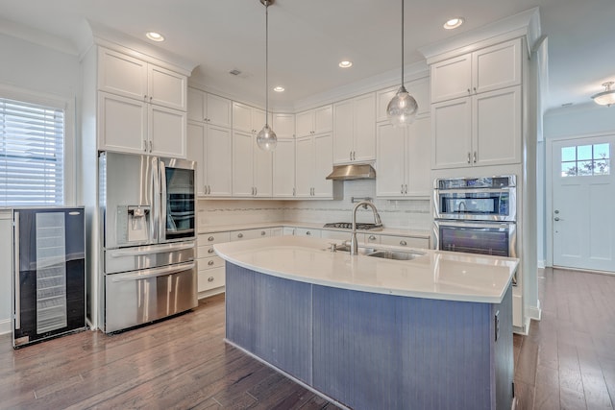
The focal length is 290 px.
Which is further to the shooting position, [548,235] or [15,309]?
[548,235]

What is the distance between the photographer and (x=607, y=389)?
1979mm

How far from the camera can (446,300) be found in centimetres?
132

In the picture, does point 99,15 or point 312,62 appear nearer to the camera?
point 99,15

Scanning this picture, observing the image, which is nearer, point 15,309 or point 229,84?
point 15,309

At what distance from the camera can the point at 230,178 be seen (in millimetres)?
4375

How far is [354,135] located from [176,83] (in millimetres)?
2394

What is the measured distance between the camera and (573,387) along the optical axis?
2006 mm

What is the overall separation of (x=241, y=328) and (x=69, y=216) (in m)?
2.00

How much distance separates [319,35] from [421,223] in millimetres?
2617

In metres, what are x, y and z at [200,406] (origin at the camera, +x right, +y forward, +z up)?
(-0.66, 1.83, -1.25)

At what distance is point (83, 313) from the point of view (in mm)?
2900

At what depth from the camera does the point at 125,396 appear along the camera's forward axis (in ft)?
6.32

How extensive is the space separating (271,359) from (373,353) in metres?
0.93

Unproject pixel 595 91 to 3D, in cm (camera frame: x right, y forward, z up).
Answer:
(441, 452, 174)

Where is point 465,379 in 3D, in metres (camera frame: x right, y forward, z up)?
(0.72, 1.34, -0.79)

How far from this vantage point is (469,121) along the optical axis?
2949 millimetres

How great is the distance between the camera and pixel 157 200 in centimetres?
308

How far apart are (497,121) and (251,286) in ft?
8.86

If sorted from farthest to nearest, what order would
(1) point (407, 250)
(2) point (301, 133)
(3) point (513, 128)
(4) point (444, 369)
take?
(2) point (301, 133)
(3) point (513, 128)
(1) point (407, 250)
(4) point (444, 369)

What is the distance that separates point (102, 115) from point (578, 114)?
23.9 ft

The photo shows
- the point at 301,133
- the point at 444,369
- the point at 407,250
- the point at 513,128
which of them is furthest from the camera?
the point at 301,133

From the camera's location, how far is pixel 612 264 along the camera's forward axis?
16.0 feet
